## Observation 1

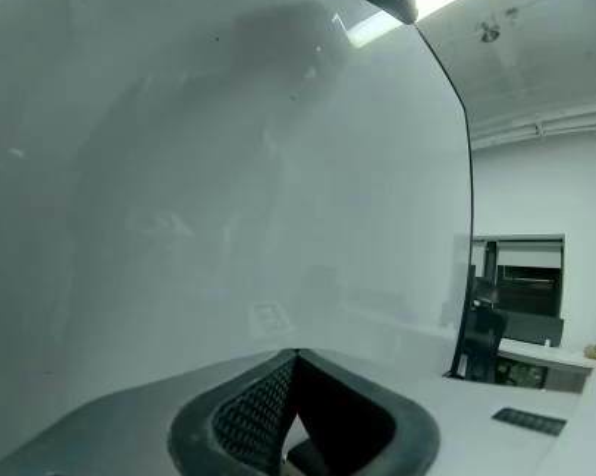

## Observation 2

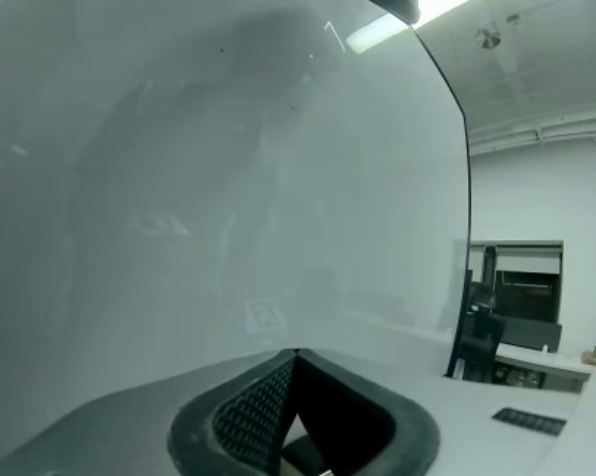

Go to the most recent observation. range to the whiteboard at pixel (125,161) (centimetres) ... 10.2
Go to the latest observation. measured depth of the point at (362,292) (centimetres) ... 22.1
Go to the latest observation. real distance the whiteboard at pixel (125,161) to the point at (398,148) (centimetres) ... 29.7
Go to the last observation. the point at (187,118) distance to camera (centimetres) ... 12.1
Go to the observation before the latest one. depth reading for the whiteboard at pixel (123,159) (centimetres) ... 9.5
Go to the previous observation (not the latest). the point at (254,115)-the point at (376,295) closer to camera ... point at (254,115)
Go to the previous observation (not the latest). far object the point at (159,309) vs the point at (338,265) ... point at (338,265)
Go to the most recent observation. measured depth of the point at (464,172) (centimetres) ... 50.2
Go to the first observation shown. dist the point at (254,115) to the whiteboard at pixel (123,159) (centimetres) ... 8.7
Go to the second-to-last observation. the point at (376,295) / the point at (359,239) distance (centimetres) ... 6.6
